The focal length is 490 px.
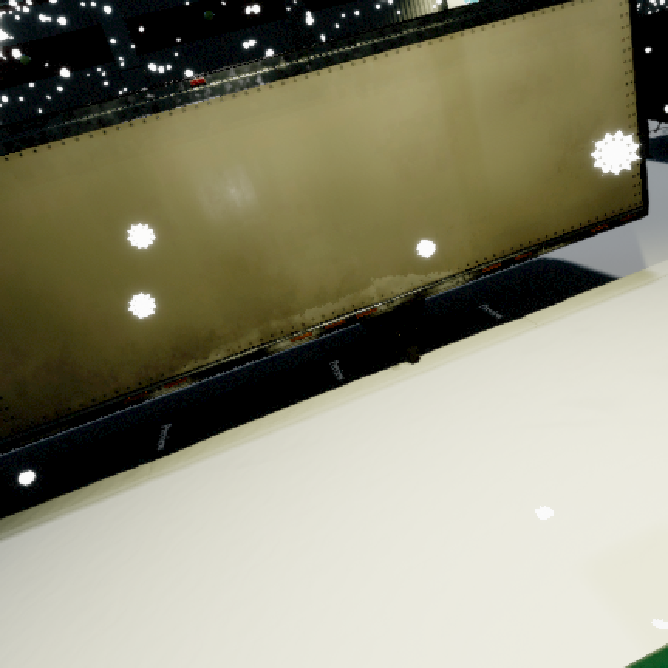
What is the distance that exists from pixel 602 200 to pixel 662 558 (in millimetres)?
4235

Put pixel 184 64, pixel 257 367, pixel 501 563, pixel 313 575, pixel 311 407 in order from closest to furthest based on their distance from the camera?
pixel 501 563 < pixel 313 575 < pixel 311 407 < pixel 257 367 < pixel 184 64

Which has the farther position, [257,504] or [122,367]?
[122,367]

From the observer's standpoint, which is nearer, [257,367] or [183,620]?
[183,620]

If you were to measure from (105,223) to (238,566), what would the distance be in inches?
130

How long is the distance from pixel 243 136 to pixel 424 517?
381cm

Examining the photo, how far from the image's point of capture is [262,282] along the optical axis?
17.3 ft

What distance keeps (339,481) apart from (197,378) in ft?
6.29

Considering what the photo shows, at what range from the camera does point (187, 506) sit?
515cm

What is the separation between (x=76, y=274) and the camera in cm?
491

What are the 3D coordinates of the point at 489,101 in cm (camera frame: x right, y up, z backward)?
(169, 253, -508)

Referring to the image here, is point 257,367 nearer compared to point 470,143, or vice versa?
point 470,143

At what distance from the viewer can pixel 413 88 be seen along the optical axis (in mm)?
4887

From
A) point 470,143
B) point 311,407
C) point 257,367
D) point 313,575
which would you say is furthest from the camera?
point 257,367

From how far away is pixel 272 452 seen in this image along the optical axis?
218 inches

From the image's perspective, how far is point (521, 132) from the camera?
527 cm

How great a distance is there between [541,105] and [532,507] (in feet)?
13.8

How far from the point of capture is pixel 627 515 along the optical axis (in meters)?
3.47

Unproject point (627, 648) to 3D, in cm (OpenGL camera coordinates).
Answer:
(164, -175, -278)

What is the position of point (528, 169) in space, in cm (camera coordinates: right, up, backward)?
(225, 191, -543)

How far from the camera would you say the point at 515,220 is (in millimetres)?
5623

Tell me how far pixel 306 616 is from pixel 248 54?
24816 millimetres

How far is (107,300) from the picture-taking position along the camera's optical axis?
16.6 feet
